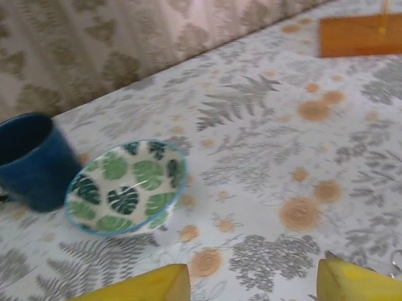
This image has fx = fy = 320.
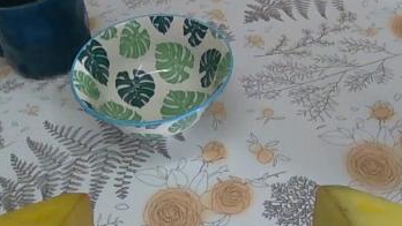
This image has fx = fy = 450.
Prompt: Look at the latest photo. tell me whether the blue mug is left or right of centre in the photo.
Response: left

